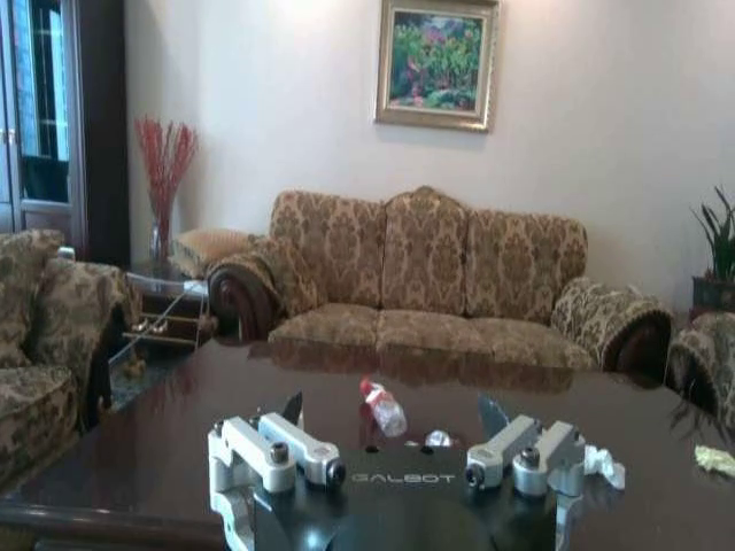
Query: Please report the distance between the lens and the point at (531, 282). Use meters. A rough figure will do. Just the number.
Result: 2.4
Query: How far does the camera sit from the point at (179, 116) (meters)? A rough figure will do. Just the number.
Result: 2.8
Query: Guess how far the point at (400, 76) is from the lens. Use meters. A rough figure will do. Just the number.
Result: 2.7
Query: Estimate how far the point at (179, 116) lies from the point at (627, 324) in the physical scene. Use meters. A rough figure will do. Just the number.
Result: 3.0
Query: For my depth test, please say which of the point at (627, 324) and the point at (411, 94) is the farther object.
Result: point at (411, 94)
Query: Depth-wise, the point at (66, 373) or the point at (365, 75): which comes first?
Result: point at (66, 373)
Query: Now find how far the point at (365, 75) is from the point at (411, 94). Use meters. A rough figure will do. Just the number.
Result: 0.3
